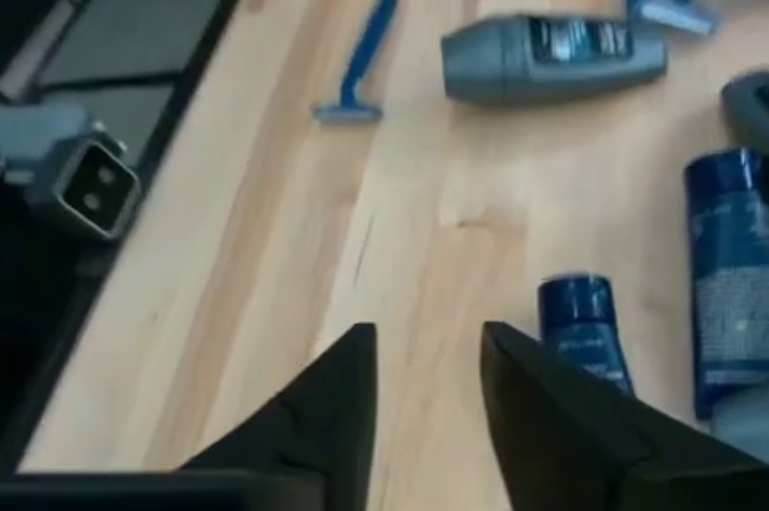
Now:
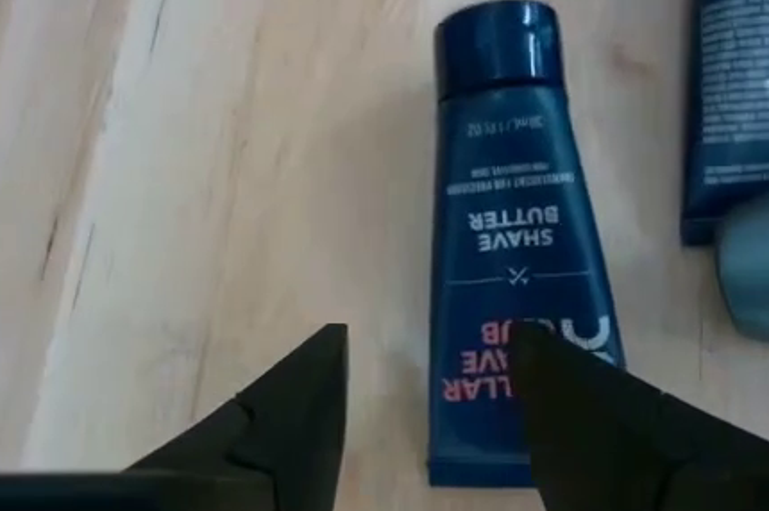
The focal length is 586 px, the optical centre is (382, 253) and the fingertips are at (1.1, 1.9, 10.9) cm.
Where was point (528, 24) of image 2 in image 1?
[593, 288]
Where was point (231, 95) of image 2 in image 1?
[406, 312]
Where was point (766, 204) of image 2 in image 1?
[740, 397]
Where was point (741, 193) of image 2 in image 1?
[727, 390]
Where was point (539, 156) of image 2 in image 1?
[601, 361]
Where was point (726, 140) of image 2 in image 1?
[717, 358]
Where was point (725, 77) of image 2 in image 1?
[712, 321]
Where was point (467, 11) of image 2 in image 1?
[557, 281]
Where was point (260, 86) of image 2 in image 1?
[425, 307]
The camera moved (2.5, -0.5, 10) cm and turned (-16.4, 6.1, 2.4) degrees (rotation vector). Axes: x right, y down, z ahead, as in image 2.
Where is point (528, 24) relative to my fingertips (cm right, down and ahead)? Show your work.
In image 1: (593, 288)
Lens distortion: small
With the camera's turn undone = (593, 288) rotated by (16.4, -6.1, -2.4) degrees = (527, 112)
Disparity in y = 112 − 24 = 88 px
Pixels from centre = 112 − 253 = -141 px
Depth = (focal length × move down − pixels from centre × move ahead) ÷ disparity = (586 × (-0.5) − (-141) × 10) ÷ 88 = (-293 − (-1410)) ÷ 88 = 1117 ÷ 88 = 12.7 cm
Right of the camera = (x − centre x) × depth ÷ focal length = (528 − 382) × 12.7 ÷ 586 = 3.2 cm
Down from the camera = (y − centre y) × depth ÷ focal length = (24 − 253) × 12.7 ÷ 586 = -5.0 cm
From the fingertips = (right, down, depth) − fingertips = (3.2, -5.0, 12.7) − (1.1, 1.9, 10.9) = (2.1, -6.9, 1.8) cm
Between the fingers? no
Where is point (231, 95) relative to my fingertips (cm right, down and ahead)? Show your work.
In image 1: (406, 312)
Lens distortion: small
With the camera's turn undone = (406, 312) rotated by (16.4, -6.1, -2.4) degrees = (342, 143)
Disparity in x = 342 − 231 = 111 px
Pixels from centre = 342 − 382 = -40 px
Depth = (focal length × move right − pixels from centre × move ahead) ÷ disparity = (586 × 2.5 − (-40) × 10) ÷ 111 = (1465 − (-400)) ÷ 111 = 1865 ÷ 111 = 16.8 cm
Right of the camera = (x − centre x) × depth ÷ focal length = (231 − 382) × 16.8 ÷ 586 = -4.3 cm
Down from the camera = (y − centre y) × depth ÷ focal length = (95 − 253) × 16.8 ÷ 586 = -4.5 cm
From the fingertips = (right, down, depth) − fingertips = (-4.3, -4.5, 16.8) − (1.1, 1.9, 10.9) = (-5.4, -6.4, 5.9) cm
Between the fingers? no
